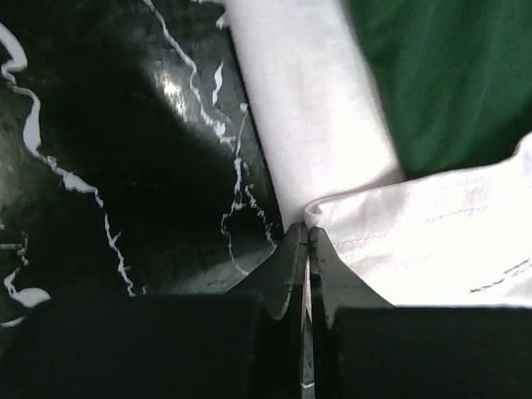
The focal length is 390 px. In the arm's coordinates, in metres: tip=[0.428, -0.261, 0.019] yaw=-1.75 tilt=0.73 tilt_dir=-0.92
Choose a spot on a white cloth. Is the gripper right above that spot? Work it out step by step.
White cloth: at (316, 107)
Going straight down, the gripper lands at: (308, 236)
Error right in the image ~ 0.001 m
Error up in the image ~ 0.050 m
Image right, in the arm's axes = (cos(yaw), sin(yaw)) = (cos(-1.75), sin(-1.75)) = (-0.178, -0.984)
Image up, in the arm's axes = (-sin(yaw), cos(yaw)) = (0.984, -0.178)
Move = error right * image right + error up * image up = 0.001 * (-0.178, -0.984) + 0.050 * (0.984, -0.178) = (0.049, -0.010) m
New position = tip + move = (0.428, -0.261) + (0.049, -0.010) = (0.477, -0.271) m
Distance to move = sqrt(0.049**2 + (-0.010)**2) = 0.050 m
Lined up (within 0.02 m)? 0.050 >= 0.02, so no
